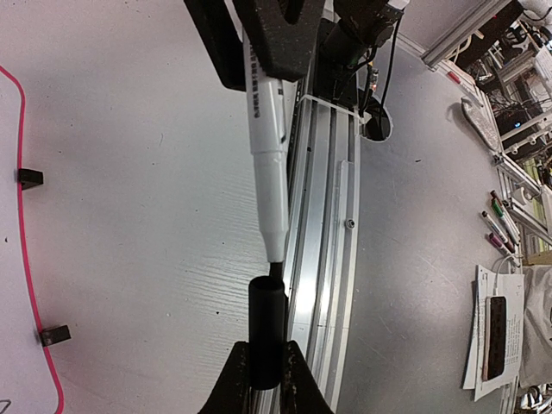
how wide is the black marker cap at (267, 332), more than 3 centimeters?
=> No.
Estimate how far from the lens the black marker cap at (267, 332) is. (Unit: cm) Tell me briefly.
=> Approximately 8.2 centimeters.
